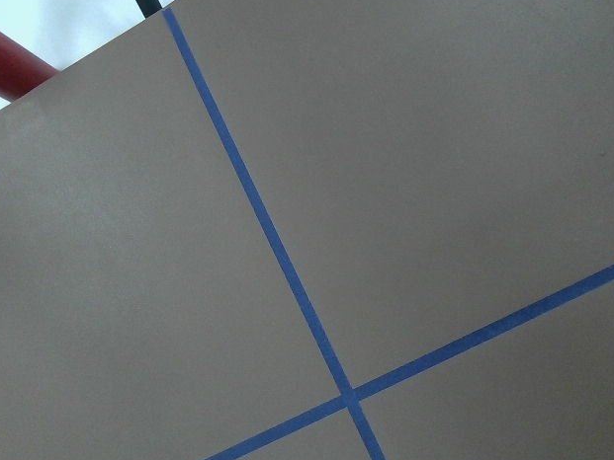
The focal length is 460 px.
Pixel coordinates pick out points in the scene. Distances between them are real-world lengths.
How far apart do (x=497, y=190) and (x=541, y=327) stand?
108 mm

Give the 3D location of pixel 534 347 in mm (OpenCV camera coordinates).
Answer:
(168, 87, 338)

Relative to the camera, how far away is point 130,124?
1.436 ft

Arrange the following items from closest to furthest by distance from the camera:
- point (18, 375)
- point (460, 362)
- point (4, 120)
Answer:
point (460, 362), point (18, 375), point (4, 120)

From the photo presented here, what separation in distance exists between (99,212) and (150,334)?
0.125 metres

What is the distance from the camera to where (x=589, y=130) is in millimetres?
353

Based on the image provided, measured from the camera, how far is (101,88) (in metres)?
0.451

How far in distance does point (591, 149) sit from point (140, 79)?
39.7 cm

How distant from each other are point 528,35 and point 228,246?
0.994 feet

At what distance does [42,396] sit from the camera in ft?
1.358

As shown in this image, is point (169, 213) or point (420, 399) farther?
point (169, 213)

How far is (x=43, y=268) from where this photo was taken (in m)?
0.434

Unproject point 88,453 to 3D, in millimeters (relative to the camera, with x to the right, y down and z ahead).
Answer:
(-190, 195, 397)

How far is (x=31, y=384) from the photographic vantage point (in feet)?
1.372

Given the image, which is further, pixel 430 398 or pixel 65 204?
pixel 65 204

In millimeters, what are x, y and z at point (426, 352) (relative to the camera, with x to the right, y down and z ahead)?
(92, 95, 353)

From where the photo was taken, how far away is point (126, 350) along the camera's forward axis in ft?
1.325

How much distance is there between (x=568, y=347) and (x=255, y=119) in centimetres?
31.0

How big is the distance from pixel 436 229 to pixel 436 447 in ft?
0.542

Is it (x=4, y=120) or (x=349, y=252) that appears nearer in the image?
(x=349, y=252)

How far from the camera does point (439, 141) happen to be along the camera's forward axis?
1.232 ft

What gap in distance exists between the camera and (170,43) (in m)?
0.442

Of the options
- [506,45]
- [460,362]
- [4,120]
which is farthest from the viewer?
[4,120]
